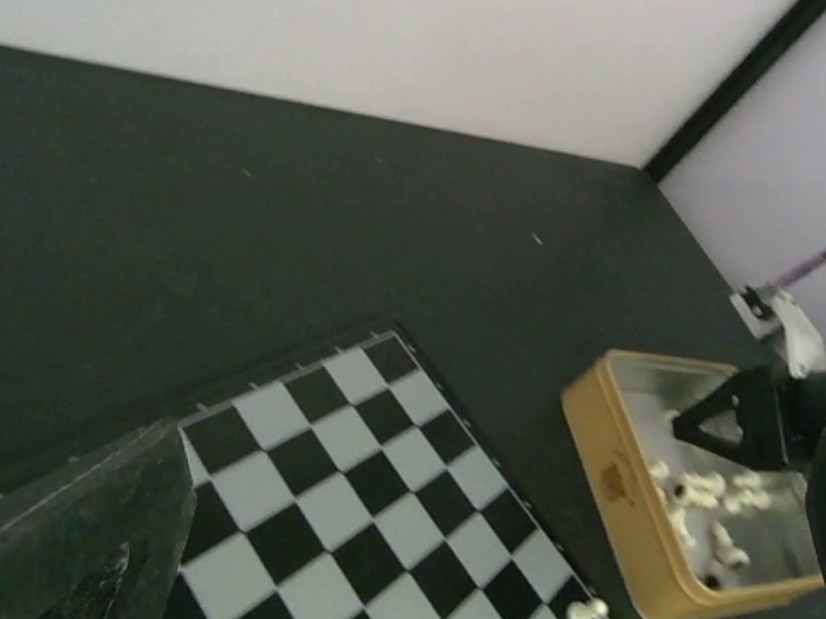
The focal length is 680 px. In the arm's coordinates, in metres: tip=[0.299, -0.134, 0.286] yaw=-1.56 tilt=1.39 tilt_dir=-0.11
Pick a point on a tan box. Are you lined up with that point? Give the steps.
Tan box: at (616, 407)
Spot straight below the gripper: below the picture
Error right in the picture ≈ 0.236 m
Error up in the picture ≈ 0.256 m
Picture right, in the arm's axes = (cos(yaw), sin(yaw)) = (cos(-1.56), sin(-1.56)) = (0.011, -1.000)
Picture up, in the arm's axes = (-sin(yaw), cos(yaw)) = (1.000, 0.011)
Move = error right * picture right + error up * picture up = 0.236 * (0.011, -1.000) + 0.256 * (1.000, 0.011) = (0.259, -0.233) m
Goal = tip + move = (0.299, -0.134) + (0.259, -0.233) = (0.558, -0.367) m
Distance to move = sqrt(0.259^2 + (-0.233)^2) = 0.348 m
Lined up (within 0.02 m)? 0.348 >= 0.02, so no
